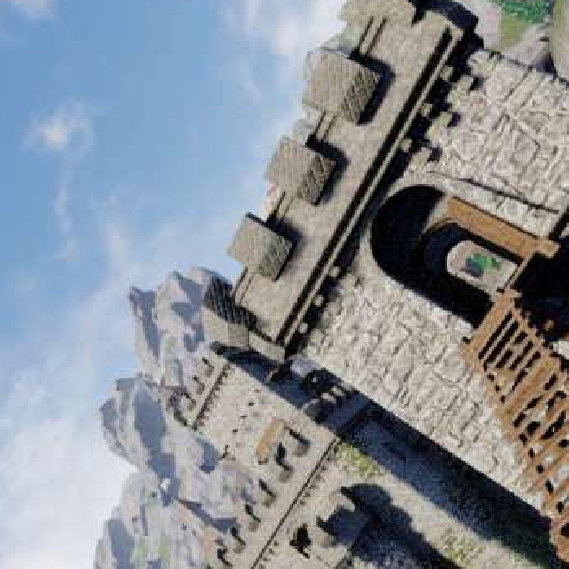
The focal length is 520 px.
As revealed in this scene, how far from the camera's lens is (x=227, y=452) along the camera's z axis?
6011 centimetres

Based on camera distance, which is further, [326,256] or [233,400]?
[233,400]

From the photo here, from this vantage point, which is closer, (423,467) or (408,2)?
(408,2)

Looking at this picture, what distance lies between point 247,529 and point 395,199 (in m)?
39.7

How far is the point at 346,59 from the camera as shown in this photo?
599 inches

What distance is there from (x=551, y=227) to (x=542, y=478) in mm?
7170

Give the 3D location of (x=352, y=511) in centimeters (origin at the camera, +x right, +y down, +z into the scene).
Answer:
(561, 1856, 4127)

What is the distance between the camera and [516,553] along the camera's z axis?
38.1m

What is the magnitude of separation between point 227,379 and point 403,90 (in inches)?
1921

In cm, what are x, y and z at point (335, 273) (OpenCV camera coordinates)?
(150, -28, 1599)

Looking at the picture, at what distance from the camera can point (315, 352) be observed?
16584mm

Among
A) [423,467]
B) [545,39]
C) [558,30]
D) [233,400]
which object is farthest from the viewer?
[545,39]

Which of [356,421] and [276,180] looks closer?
[276,180]

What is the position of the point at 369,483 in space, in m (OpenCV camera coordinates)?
(7.14, 16.82, 42.89)

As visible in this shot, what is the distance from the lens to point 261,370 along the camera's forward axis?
61581mm

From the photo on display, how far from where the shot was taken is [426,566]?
131ft

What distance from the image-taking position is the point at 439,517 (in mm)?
40799

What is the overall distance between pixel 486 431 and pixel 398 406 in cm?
247

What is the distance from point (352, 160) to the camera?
15671 millimetres

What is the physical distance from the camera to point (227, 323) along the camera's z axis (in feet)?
54.4

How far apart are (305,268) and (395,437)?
3816cm

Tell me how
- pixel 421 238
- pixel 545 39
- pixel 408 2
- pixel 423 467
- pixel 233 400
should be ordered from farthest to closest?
pixel 545 39, pixel 233 400, pixel 423 467, pixel 421 238, pixel 408 2

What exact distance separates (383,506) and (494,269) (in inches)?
954
